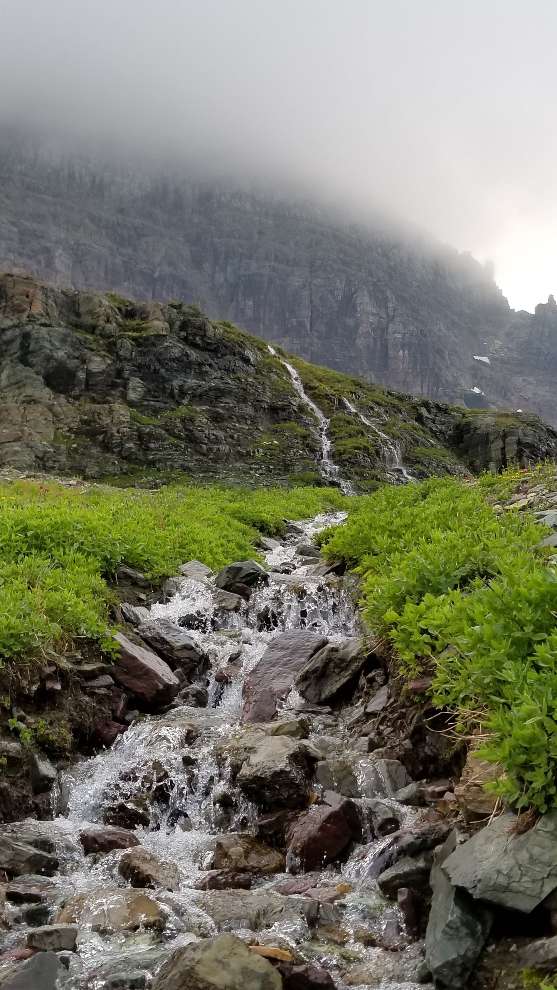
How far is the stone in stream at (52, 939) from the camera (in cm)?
446.1
